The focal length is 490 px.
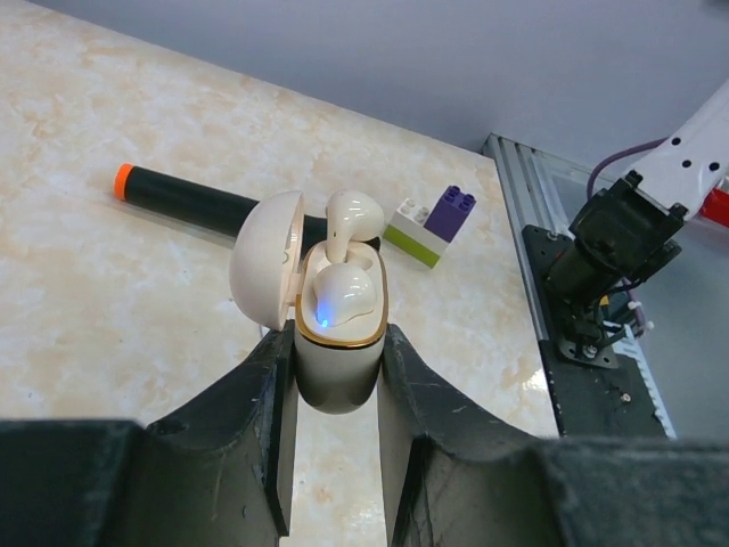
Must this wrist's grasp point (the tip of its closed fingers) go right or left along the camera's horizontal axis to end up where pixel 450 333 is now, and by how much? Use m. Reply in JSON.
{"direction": "right", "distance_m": 0.090}

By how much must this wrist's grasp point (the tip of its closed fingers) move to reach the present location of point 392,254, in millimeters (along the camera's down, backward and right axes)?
(-39, -370, 37)

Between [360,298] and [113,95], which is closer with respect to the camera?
[360,298]

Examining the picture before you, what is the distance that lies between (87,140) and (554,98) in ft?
2.06

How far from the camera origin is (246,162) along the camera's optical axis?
1.756 feet

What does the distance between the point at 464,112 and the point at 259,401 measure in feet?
2.43

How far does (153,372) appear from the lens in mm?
345

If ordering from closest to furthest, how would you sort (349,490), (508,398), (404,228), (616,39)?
1. (349,490)
2. (508,398)
3. (404,228)
4. (616,39)

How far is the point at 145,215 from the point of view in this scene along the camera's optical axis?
1.428ft

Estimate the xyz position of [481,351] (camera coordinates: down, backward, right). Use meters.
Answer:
(0.074, -0.473, 0.110)

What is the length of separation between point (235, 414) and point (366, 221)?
7.6 centimetres

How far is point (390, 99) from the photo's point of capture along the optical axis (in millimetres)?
741

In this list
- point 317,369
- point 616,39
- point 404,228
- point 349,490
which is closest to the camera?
point 317,369

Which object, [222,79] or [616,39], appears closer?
[222,79]

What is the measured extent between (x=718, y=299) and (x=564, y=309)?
0.971 feet

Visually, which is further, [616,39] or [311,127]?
[616,39]

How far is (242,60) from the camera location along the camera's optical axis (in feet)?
2.29

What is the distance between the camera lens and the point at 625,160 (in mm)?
820

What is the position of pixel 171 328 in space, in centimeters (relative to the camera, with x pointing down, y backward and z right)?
(4.3, -37.2, -15.0)

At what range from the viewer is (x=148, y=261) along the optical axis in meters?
0.40

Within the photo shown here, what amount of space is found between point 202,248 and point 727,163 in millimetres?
450

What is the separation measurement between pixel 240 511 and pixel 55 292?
364 millimetres

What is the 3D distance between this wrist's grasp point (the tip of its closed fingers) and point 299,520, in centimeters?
22.2

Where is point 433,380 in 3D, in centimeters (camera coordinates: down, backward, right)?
(2.1, -9.9, 1.4)

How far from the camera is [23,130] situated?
451 mm

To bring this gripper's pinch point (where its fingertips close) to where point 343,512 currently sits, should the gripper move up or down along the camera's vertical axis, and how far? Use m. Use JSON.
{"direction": "down", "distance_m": 0.142}

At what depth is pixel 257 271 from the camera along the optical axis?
110 mm
